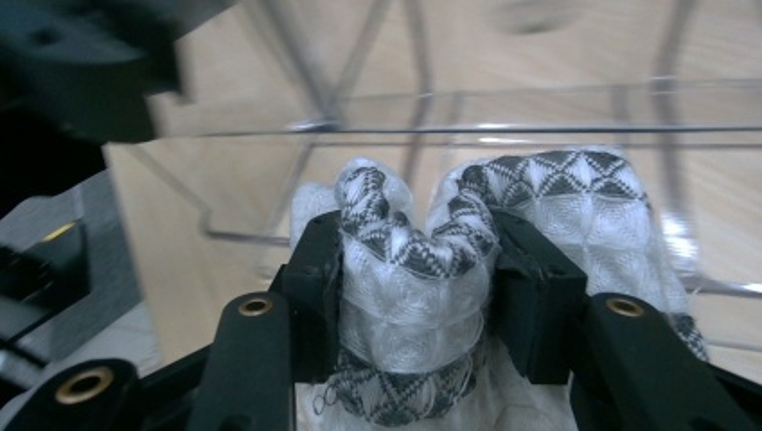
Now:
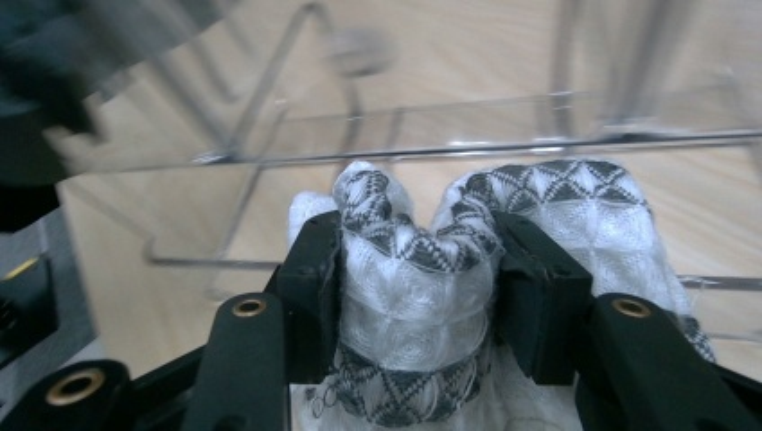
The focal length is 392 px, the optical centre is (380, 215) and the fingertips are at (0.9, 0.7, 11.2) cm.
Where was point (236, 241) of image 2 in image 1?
[286, 218]
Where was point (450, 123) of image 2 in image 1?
[511, 107]
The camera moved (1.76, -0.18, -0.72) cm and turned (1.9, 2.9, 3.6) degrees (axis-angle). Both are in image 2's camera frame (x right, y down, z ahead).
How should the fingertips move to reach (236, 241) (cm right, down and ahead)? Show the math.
Same point in image 1: (286, 218)
Lens distortion: small
With the camera's turn undone = (286, 218) rotated by (-1.9, -2.9, -3.6) degrees = (265, 238)
Disparity in x = 265 − 236 = 29 px
Pixels from centre = 265 − 380 = -115 px
Depth = (focal length × move right − pixels from centre × move ahead) / disparity = (392 × 1.76 − (-115) × (-0.72)) / 29 = (689.92 − 82.8) / 29 = 607.12 / 29 = 20.9 cm
Right of the camera = (x − centre x) × depth / focal length = (236 − 380) × 20.9 / 392 = -7.7 cm
Down from the camera = (y − centre y) × depth / focal length = (241 − 215) × 20.9 / 392 = 1.4 cm
Offset = (right, down, depth) − fingertips = (-7.7, 1.4, 20.9) − (0.9, 0.7, 11.2) = (-8.6, 0.7, 9.7) cm
Would the fingertips close on that exact spot? no
